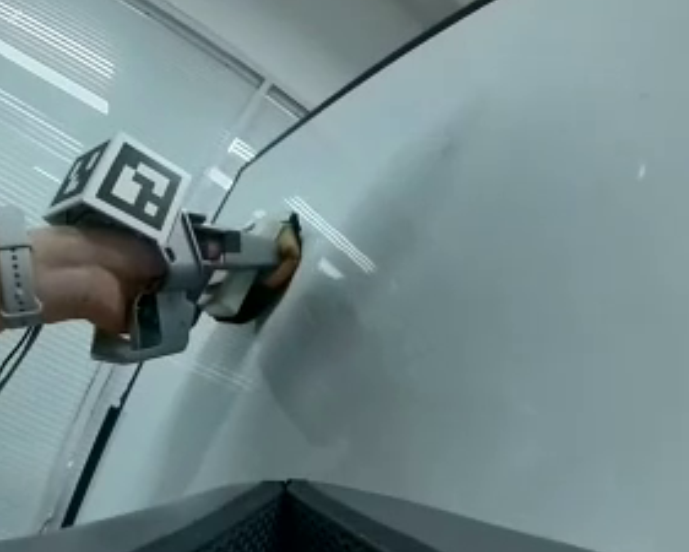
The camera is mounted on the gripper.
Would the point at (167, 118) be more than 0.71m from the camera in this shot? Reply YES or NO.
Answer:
YES
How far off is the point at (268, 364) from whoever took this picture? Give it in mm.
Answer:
289mm
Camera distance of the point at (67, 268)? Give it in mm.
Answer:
203mm
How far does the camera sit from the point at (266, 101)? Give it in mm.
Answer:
1180mm
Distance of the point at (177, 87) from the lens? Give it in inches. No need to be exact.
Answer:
40in
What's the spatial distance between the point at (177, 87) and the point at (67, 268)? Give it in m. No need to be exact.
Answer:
1.05m
